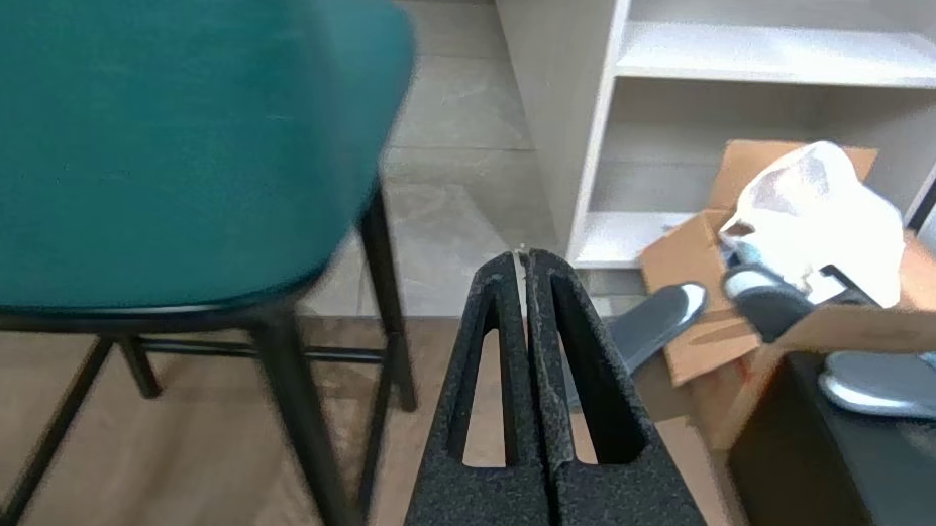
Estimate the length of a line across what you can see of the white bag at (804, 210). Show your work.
Physical span: about 22.6 cm
Edge pixels: (749, 182), (900, 259)
Apparent span = sqrt((900 - 749)^2 + (259 - 182)^2) = 169 px
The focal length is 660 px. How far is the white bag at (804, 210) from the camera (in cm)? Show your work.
Depth = focal length * physical span / apparent span = 660 * 22.6 / 169 = 88.3 cm
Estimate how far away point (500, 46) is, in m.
2.03
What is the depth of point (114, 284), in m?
0.33
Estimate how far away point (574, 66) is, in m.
1.04
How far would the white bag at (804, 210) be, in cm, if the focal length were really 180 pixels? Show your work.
Depth = focal length * physical span / apparent span = 180 * 22.6 / 169 = 24.1 cm
